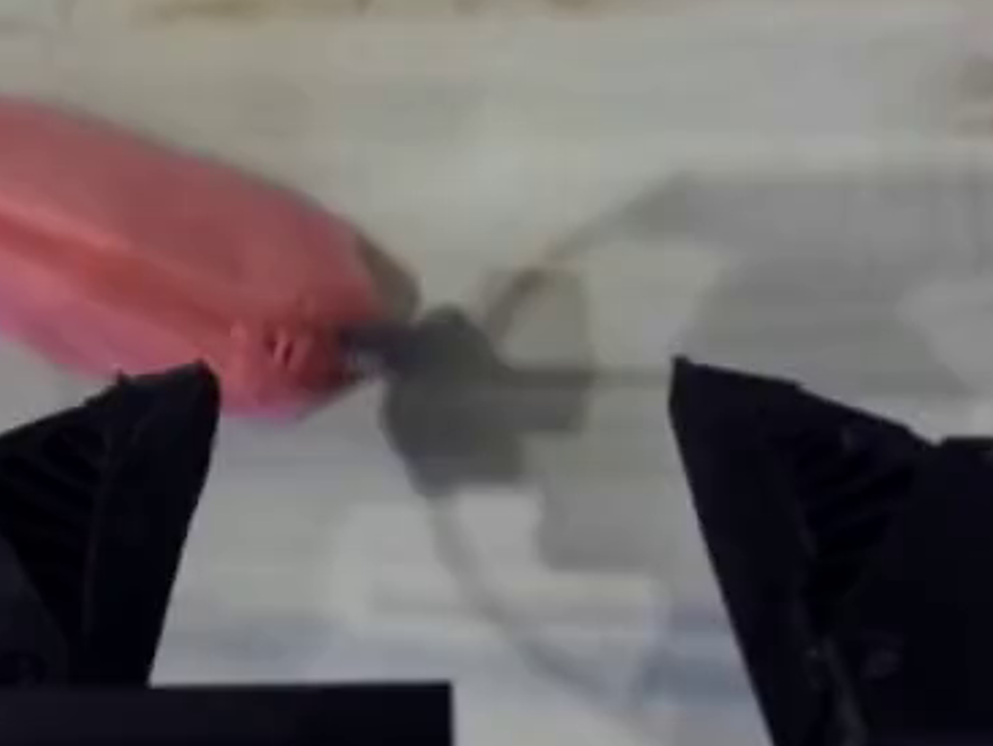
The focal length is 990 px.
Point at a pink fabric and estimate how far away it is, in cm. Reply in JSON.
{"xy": [150, 264], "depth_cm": 29.2}
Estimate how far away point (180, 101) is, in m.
0.377
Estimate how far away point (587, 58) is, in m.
0.354
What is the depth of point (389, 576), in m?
0.370
